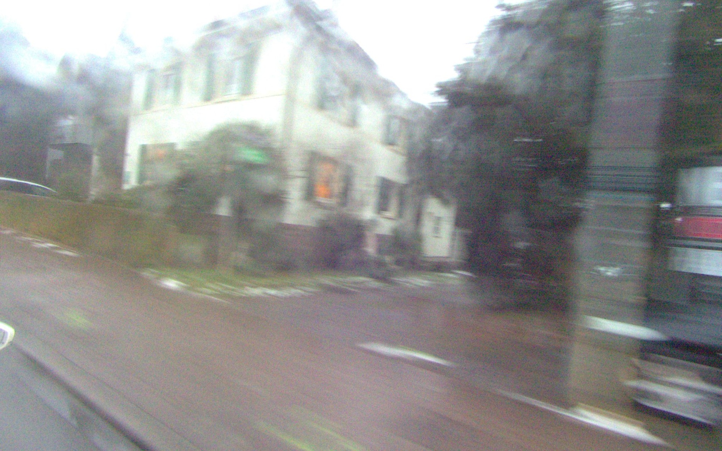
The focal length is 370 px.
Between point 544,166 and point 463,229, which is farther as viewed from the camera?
point 463,229

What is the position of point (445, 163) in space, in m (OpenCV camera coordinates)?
(1.53, -1.28, 6.83)

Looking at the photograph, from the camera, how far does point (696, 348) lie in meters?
3.49

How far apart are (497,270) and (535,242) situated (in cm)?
144

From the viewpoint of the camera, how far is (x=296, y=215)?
11.8 m

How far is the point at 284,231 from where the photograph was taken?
11.3m

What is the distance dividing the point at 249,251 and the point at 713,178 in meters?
8.59

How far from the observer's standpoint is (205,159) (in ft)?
30.9

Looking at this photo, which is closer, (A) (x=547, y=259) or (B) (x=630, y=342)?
(B) (x=630, y=342)

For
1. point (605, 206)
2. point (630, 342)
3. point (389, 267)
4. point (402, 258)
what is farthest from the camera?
point (402, 258)

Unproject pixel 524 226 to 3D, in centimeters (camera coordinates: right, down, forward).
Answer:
(316, -17, 727)

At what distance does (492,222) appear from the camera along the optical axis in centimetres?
701

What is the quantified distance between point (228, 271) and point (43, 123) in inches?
700

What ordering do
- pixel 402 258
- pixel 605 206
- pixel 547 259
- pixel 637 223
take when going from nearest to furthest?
pixel 605 206 < pixel 637 223 < pixel 547 259 < pixel 402 258

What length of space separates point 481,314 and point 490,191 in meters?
2.83

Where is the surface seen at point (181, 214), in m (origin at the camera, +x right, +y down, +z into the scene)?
(-4.31, -0.49, 8.84)

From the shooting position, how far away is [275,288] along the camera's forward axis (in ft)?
23.8

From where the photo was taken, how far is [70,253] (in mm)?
8363

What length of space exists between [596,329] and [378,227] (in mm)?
12650

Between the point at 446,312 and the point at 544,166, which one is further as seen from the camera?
the point at 446,312

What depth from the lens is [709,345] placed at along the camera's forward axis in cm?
317

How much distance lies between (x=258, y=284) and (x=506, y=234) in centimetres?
504

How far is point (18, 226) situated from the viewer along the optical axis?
427 inches
